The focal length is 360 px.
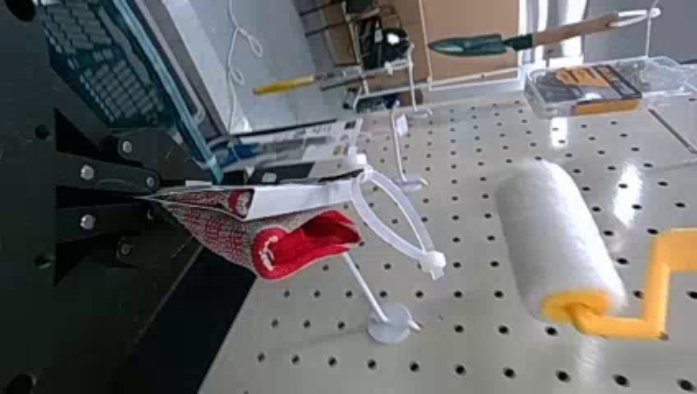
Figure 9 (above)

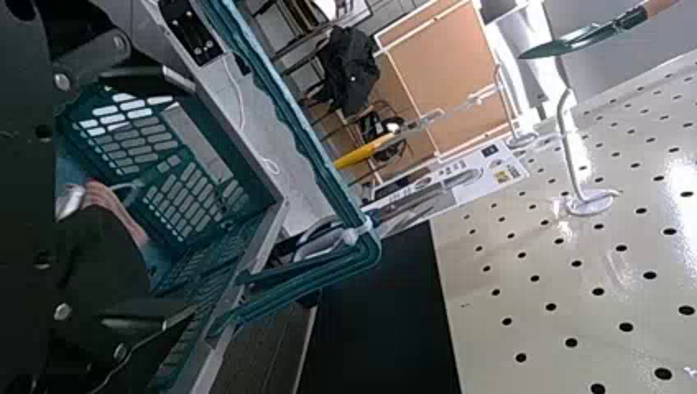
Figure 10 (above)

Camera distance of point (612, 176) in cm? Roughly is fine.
30 cm
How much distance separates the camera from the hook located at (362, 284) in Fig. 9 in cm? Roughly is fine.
23 cm
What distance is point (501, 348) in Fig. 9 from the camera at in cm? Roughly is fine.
23 cm
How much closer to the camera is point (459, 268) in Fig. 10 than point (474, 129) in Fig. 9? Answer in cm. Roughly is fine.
15 cm
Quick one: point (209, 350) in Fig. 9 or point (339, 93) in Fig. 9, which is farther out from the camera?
point (339, 93) in Fig. 9
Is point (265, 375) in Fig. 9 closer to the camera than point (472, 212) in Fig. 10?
yes
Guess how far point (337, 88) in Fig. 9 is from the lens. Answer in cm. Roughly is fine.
387 cm
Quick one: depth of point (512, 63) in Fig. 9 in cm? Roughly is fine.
392 cm
